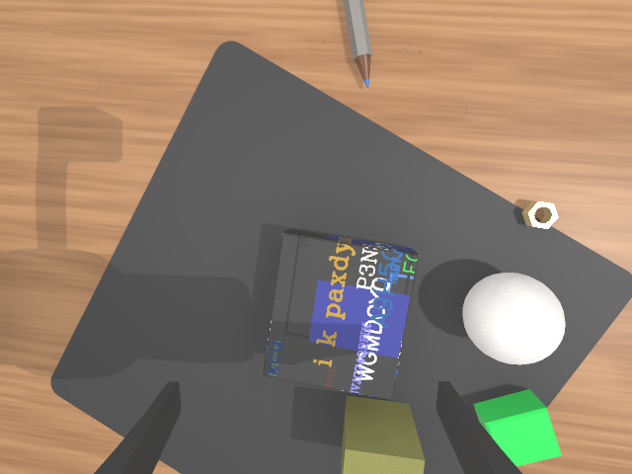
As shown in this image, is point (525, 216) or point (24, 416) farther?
point (24, 416)

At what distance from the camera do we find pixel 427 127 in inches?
7.37

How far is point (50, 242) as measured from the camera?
216 millimetres

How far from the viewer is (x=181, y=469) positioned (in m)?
0.221

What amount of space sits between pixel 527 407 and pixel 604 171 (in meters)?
0.126

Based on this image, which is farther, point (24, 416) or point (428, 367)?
point (24, 416)

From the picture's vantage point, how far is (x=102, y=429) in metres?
0.226

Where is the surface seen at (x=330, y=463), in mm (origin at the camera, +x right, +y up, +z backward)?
(9, -135, -211)

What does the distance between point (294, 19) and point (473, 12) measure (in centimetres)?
9.1

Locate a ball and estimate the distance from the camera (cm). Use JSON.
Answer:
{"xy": [513, 318], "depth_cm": 15.1}

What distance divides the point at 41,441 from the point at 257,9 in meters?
0.298

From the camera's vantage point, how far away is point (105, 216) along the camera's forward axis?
211 millimetres

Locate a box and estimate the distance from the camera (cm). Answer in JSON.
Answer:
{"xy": [340, 312], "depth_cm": 17.6}

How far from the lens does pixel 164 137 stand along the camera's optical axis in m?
0.202

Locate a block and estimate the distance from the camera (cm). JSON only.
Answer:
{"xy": [379, 438], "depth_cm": 17.0}

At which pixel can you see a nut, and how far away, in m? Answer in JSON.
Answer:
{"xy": [548, 214], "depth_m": 0.180}

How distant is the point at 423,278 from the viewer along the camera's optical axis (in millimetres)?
194

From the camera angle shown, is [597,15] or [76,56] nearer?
[597,15]

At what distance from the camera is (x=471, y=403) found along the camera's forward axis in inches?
7.81

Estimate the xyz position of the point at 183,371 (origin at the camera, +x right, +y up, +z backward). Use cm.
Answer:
(-8.0, -8.1, -21.4)

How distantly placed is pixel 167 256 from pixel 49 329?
9.4 cm
